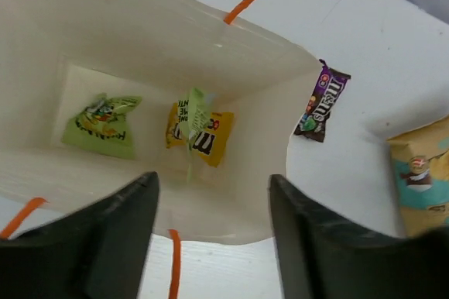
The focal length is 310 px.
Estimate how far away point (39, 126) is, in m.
0.338
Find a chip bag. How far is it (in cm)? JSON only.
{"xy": [438, 174], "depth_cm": 47.4}
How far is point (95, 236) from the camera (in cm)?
7.9
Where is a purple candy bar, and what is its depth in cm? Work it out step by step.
Pixel: (322, 103)
Edges: (310, 138), (334, 70)
Size in the image = √((334 - 310)² + (138 - 70)²) = 72 px
Actual size ≈ 11.2 cm
Depth = focal length · actual size / size in the image = 310 · 11.2 / 72 = 48.2 cm
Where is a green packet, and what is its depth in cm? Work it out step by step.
Pixel: (101, 124)
Edges: (69, 120), (130, 127)
Size in the image = √((130 - 69)² + (127 - 120)²) = 61 px
Actual size ≈ 7.6 cm
Depth = focal length · actual size / size in the image = 310 · 7.6 / 61 = 38.6 cm
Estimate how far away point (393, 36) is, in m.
0.531
